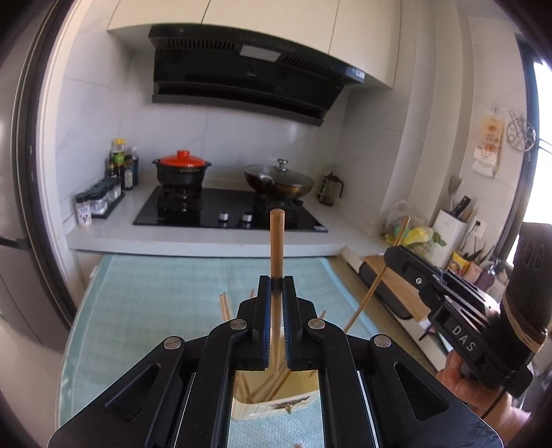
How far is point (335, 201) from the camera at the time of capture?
120.1cm

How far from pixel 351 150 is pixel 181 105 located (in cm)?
92.7

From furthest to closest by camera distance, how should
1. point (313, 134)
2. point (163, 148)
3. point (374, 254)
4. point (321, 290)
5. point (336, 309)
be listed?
point (313, 134)
point (163, 148)
point (374, 254)
point (321, 290)
point (336, 309)

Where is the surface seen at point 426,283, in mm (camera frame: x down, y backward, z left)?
(38, -114, -103)

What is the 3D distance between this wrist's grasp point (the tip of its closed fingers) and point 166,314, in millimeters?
410

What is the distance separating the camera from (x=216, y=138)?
0.99 metres

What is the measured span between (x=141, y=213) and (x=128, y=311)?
0.40m

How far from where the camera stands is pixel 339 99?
1058 millimetres

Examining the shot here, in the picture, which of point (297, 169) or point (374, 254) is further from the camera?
point (297, 169)

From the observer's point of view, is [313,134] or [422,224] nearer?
[422,224]

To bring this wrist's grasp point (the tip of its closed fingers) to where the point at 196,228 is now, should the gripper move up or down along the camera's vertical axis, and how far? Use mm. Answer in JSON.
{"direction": "up", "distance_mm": 35}

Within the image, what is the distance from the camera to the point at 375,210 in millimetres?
912

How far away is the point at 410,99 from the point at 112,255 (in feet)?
4.19

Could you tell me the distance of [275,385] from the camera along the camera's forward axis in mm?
292

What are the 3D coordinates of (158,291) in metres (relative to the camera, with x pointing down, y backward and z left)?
(0.160, -0.466, 0.294)

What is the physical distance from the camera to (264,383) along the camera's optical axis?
0.30m

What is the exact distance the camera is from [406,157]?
0.80 m

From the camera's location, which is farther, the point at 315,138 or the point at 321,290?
the point at 315,138

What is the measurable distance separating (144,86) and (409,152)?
1313 millimetres

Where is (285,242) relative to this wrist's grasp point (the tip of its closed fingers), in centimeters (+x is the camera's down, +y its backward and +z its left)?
(1.4, -58.5, -3.8)

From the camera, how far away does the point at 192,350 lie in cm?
6.4

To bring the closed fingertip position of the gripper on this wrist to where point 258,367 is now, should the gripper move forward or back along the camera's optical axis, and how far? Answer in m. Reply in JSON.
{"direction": "back", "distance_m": 0.067}

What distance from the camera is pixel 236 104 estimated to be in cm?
86.1

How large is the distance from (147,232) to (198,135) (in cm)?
61.0

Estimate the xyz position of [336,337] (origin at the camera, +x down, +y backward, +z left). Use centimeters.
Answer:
(4.0, -6.8, -2.3)

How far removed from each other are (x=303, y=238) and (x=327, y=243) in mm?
94

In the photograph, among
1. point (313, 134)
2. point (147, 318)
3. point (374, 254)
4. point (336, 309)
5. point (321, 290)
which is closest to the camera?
point (147, 318)
